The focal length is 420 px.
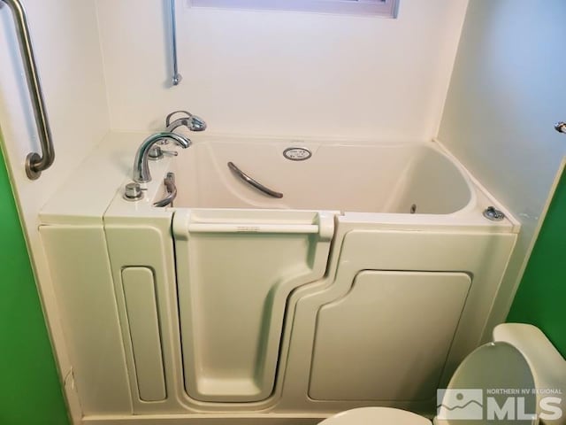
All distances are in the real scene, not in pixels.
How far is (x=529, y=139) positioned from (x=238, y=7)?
1140 millimetres

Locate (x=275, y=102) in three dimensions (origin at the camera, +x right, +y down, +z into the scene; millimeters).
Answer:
(-32, -471, 1813)

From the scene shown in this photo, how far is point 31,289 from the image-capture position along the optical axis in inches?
43.0

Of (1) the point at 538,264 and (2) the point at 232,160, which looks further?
(2) the point at 232,160

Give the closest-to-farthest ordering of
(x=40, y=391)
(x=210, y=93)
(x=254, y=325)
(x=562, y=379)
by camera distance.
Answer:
(x=562, y=379) → (x=40, y=391) → (x=254, y=325) → (x=210, y=93)

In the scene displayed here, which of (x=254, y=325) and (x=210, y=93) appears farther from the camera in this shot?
(x=210, y=93)

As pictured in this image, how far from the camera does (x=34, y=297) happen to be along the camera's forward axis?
3.63ft

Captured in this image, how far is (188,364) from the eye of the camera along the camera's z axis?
1.40 metres

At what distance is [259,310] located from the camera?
1.34 metres

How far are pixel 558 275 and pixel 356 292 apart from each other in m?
0.53

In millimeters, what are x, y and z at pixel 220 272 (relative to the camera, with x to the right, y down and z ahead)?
(-187, 179, 1270)

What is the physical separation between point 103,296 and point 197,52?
1.02 metres

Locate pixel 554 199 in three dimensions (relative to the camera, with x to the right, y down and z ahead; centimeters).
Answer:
(72, -3, 112)

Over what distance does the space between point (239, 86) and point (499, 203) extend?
109 cm

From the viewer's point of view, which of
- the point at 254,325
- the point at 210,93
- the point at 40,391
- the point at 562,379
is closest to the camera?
the point at 562,379

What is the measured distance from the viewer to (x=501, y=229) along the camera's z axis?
4.09 ft

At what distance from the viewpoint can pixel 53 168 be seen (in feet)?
4.03

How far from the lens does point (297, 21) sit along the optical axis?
5.49ft

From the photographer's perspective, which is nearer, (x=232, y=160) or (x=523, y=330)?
(x=523, y=330)

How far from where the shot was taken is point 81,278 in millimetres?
1208

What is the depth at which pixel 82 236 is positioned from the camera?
45.4 inches

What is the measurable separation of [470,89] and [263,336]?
1195 millimetres

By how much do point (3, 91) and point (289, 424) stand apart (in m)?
1.35
